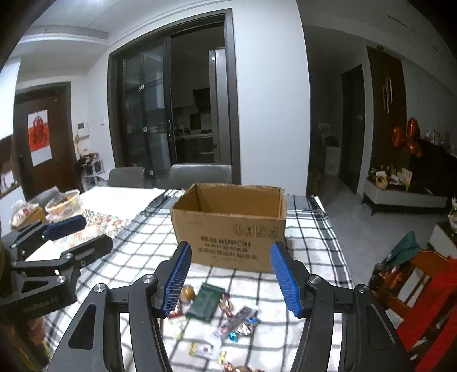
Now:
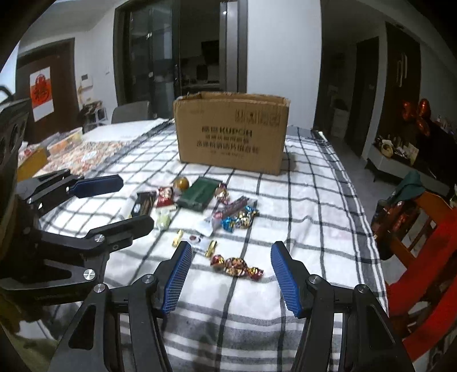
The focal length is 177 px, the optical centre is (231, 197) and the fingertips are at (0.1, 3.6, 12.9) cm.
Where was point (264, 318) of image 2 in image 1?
out of view
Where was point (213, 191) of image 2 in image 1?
[218, 301]
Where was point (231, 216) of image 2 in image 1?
[235, 329]
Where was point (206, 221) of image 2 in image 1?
[215, 335]
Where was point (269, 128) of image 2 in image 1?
[267, 239]
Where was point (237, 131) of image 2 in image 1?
[235, 242]
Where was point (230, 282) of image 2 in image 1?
out of view
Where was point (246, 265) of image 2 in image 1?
[250, 370]
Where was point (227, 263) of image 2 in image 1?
[235, 370]
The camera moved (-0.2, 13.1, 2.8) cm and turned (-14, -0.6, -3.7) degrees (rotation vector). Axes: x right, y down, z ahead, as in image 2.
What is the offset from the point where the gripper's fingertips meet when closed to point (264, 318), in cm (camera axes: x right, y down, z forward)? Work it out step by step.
Match in image 1: out of view, so can't triangulate
Depth by eye ~ 14.9 cm
Right of the camera ~ 3.5 cm
Down from the camera ~ 12.6 cm
From the fingertips = (right, down, depth) - fingertips = (3.5, 12.6, 14.9) - (0.1, 3.6, 12.9) = (3.4, 9.0, 2.0) cm
Between the fingers? no
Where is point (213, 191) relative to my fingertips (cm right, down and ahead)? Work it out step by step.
Match in image 1: (218, 301)
Lens distortion: too large to triangulate
Depth by eye ~ 31.0 cm
Right of the camera = (x - centre x) * depth / focal length = (213 - 231) * 31.0 / 177 = -3.2 cm
Down from the camera = (y - centre y) * depth / focal length = (191 - 197) * 31.0 / 177 = -1.1 cm
From the fingertips = (right, down, depth) - fingertips = (-3.2, -1.1, 31.0) - (0.1, 3.6, 12.9) = (-3.3, -4.7, 18.1) cm
Between the fingers? no
